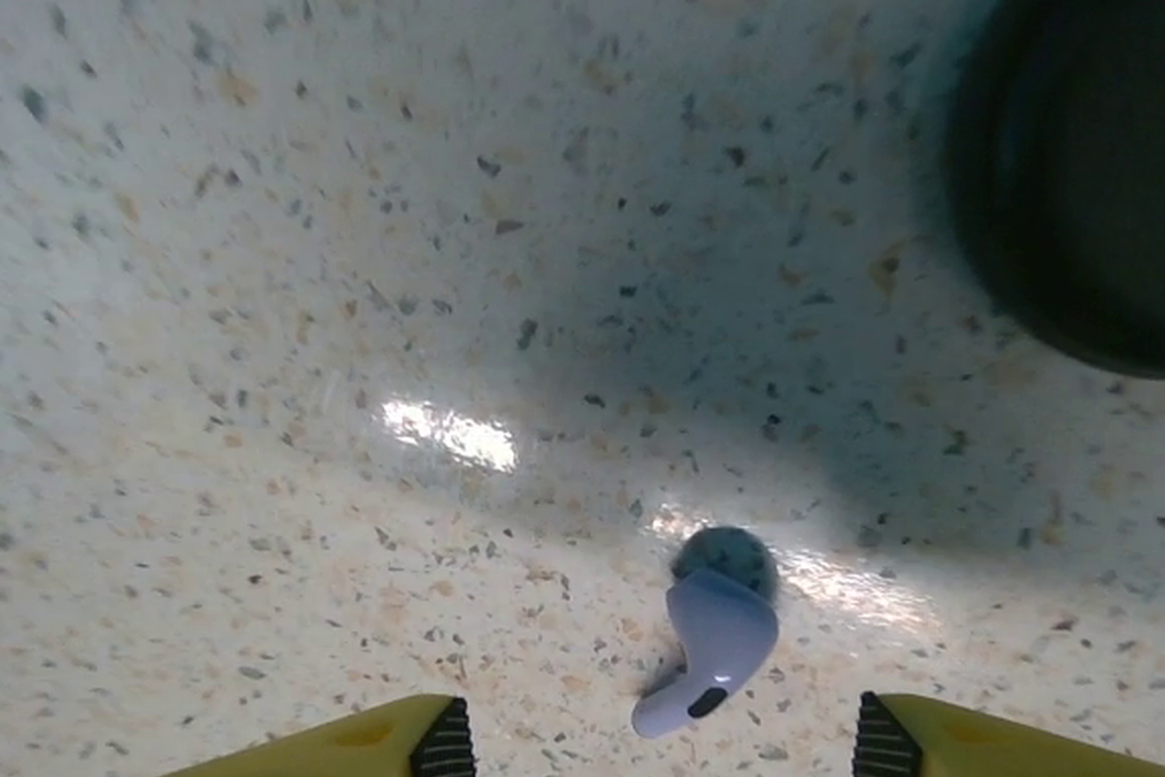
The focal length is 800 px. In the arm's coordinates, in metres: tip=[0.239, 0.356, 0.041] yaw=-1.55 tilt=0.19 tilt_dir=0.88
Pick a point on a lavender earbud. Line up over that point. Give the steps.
Lavender earbud: pixel (708, 654)
Going straight down, the gripper lands at: (679, 649)
Gap right in the picture ≈ 0.005 m
Gap up in the picture ≈ 0.000 m
Picture right, in the arm's axes = (cos(yaw), sin(yaw)) = (cos(-1.55), sin(-1.55)) = (0.021, -1.000)
Picture up, in the arm's axes = (-sin(yaw), cos(yaw)) = (1.000, 0.021)
Move = gap right * picture right + gap up * picture up = 0.005 * (0.021, -1.000) + 0.000 * (1.000, 0.021) = (0.000, -0.005) m
New position = tip + move = (0.239, 0.356) + (0.000, -0.005) = (0.239, 0.351) m
Distance to move = sqrt(0.000^2 + (-0.005)^2) = 0.005 m
Lined up already (within 0.02 m)? 0.005 < 0.02, so yes
